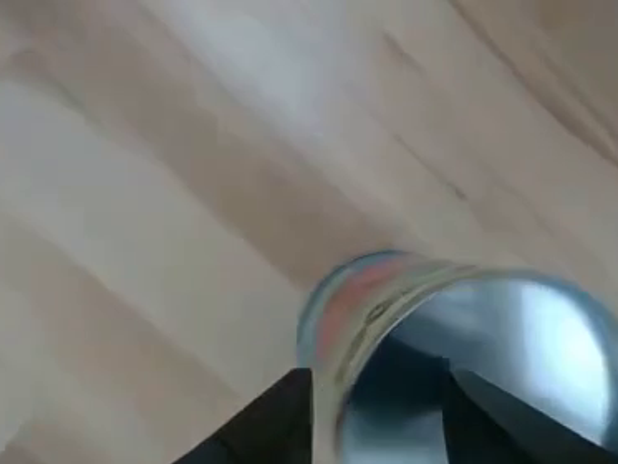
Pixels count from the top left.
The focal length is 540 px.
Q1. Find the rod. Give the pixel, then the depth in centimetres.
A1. I'd need a view that shows the rod, and this one doesn't.

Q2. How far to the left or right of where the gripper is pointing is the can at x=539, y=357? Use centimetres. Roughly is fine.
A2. About 4 cm to the right, I think.

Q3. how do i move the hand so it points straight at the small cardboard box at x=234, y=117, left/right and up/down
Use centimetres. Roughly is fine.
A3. The camera can't see the small cardboard box from here.

